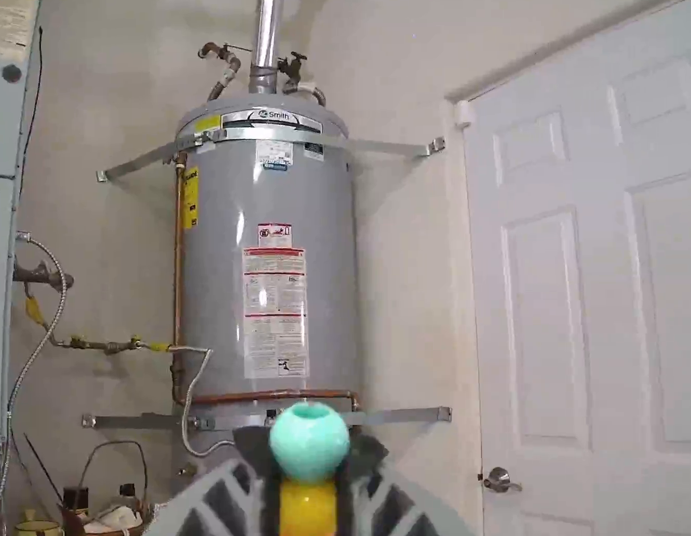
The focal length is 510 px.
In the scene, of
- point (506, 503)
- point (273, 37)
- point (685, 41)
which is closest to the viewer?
point (685, 41)

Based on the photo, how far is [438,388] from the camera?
1539mm

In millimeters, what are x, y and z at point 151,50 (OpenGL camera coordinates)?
(-781, 905, -2033)

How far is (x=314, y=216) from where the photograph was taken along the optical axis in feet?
5.219

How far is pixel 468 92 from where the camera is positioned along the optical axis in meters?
1.647

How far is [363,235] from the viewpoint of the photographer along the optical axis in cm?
188.8

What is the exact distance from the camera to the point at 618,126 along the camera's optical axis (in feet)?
4.151

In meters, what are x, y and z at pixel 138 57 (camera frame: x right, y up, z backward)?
(-0.819, 0.859, -1.985)

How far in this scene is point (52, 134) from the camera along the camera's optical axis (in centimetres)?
171.1

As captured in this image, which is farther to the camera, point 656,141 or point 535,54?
point 535,54

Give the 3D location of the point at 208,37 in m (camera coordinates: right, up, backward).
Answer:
(-0.592, 1.033, -2.226)

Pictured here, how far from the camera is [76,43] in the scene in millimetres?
1828

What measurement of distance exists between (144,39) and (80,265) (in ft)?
3.238

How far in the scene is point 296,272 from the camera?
59.23 inches

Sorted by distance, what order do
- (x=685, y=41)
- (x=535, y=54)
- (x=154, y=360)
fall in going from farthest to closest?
(x=154, y=360)
(x=535, y=54)
(x=685, y=41)

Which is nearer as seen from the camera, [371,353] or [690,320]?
[690,320]

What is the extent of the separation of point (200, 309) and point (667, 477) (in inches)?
50.35

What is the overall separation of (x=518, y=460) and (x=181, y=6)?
2211 millimetres

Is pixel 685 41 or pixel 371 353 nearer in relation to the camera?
pixel 685 41

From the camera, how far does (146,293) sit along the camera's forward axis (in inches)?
71.43

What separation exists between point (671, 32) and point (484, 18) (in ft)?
1.995

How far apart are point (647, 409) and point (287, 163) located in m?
1.179

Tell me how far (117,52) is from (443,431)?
72.96 inches
